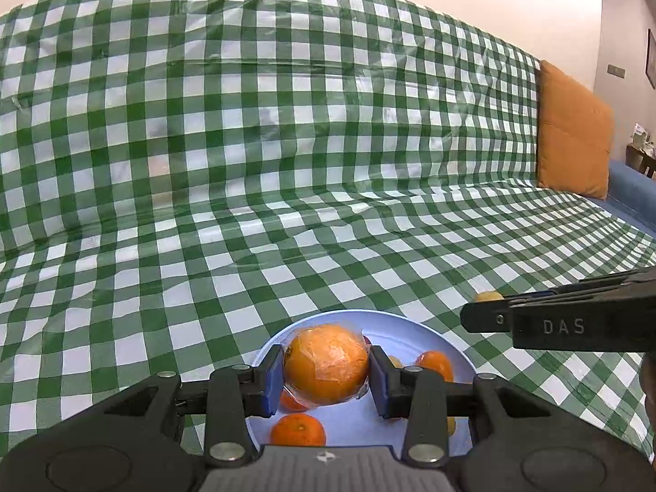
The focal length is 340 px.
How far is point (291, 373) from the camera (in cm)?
13.1
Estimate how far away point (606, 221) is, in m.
0.75
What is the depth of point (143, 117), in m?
0.40
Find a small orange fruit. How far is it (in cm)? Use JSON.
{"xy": [298, 428], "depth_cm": 21.2}
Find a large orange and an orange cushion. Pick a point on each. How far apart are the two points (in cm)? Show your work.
Large orange: at (326, 360), depth ≈ 12.9 cm
Orange cushion: at (576, 122), depth ≈ 81.2 cm
Offset across the image ≈ 97.2 cm
Depth offset = 81.2 − 12.9 = 68.3 cm
Straight-line distance = √(offset across the image² + depth offset²) = √(97.2² + 68.3²) = 118.8 cm
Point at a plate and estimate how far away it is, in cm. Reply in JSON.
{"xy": [351, 422], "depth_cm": 24.8}
